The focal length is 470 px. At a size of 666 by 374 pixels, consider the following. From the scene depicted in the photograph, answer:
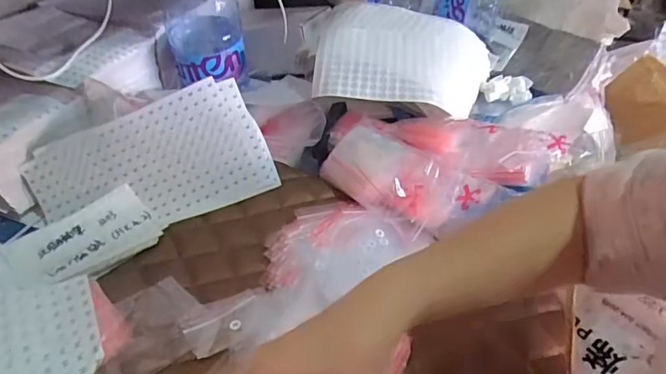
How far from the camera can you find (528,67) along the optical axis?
2.203ft

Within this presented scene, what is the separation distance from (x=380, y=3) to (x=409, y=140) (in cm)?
26.7

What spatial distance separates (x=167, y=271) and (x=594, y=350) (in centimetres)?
61.2

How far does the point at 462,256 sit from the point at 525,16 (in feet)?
1.836

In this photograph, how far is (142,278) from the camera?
17.74 inches

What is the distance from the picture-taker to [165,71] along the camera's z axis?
680 mm

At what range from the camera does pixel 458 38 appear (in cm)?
67.5

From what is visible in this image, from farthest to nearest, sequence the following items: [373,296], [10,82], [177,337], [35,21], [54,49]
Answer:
[35,21]
[54,49]
[10,82]
[177,337]
[373,296]

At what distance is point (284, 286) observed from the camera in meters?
0.439

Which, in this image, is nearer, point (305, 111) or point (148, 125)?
point (148, 125)

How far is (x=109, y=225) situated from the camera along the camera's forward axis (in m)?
0.504

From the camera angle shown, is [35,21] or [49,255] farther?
[35,21]

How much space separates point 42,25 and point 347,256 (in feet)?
1.753

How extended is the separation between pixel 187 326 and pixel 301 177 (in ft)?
0.715

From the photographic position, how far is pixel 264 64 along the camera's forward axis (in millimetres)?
729

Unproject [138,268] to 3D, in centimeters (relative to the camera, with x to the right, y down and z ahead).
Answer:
(-19.1, 8.0, 46.1)

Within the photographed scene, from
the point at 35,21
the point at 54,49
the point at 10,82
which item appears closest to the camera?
the point at 10,82

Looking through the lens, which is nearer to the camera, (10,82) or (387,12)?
(10,82)

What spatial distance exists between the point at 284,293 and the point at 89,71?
35.6 cm

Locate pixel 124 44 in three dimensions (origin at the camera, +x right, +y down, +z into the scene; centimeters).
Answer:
(-27.1, -18.6, 61.1)

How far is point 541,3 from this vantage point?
2.451ft

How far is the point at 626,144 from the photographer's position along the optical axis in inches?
47.31

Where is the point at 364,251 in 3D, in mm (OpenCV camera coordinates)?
(32, 65, 471)
